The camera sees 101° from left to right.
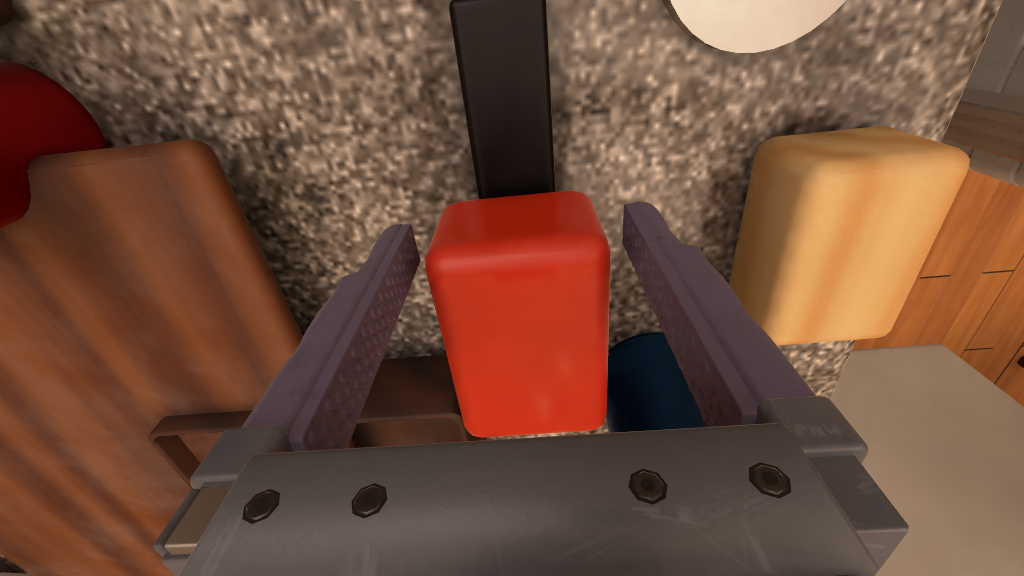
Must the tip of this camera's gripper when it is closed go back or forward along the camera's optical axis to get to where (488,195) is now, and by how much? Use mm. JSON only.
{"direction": "forward", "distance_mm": 21}

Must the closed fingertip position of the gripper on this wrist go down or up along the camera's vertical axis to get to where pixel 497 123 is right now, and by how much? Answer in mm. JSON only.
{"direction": "up", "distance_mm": 45}

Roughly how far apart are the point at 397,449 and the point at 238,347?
0.642ft

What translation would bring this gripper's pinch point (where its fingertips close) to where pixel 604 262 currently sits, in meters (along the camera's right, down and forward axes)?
(0.026, 0.014, -0.036)

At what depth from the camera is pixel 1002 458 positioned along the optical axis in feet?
1.923

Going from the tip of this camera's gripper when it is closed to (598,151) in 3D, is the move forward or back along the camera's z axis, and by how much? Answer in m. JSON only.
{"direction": "forward", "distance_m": 0.034}

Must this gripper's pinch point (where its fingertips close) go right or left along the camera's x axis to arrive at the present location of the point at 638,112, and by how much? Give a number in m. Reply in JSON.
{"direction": "right", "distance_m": 0.055}

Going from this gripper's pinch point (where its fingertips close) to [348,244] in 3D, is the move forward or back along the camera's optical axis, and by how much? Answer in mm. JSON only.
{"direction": "forward", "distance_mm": 62}

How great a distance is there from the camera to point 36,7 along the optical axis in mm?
172

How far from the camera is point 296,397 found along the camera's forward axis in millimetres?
89

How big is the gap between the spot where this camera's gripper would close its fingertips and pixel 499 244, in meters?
0.037

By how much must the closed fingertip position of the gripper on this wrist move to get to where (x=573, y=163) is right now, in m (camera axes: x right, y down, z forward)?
(0.027, -0.038, 0.037)

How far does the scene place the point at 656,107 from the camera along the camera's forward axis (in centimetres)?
19.0

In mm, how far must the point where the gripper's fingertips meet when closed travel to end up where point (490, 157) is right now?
37

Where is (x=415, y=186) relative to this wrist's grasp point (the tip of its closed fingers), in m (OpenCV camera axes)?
(-0.050, -0.029, 0.044)

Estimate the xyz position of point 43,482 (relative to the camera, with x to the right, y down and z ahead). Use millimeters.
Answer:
(-311, 129, 282)

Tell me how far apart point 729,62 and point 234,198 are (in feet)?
0.718

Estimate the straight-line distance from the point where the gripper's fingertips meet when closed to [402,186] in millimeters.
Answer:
78

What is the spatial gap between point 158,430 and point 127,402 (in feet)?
0.082

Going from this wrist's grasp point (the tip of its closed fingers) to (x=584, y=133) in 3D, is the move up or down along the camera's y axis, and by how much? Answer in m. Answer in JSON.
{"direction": "up", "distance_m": 0.050}
